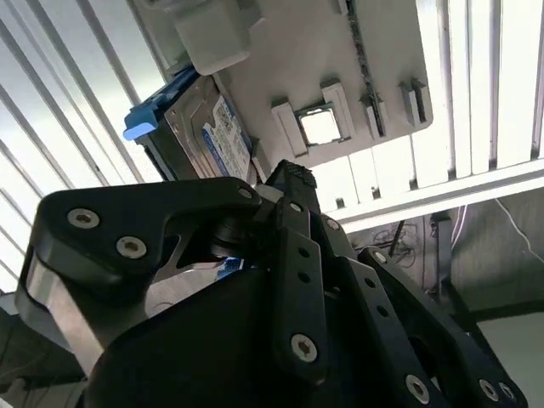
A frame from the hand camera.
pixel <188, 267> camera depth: 0.10 m
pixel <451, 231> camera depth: 1.34 m
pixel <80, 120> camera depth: 0.33 m
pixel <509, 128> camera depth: 0.32 m
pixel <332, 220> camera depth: 0.13 m
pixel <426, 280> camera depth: 1.55 m
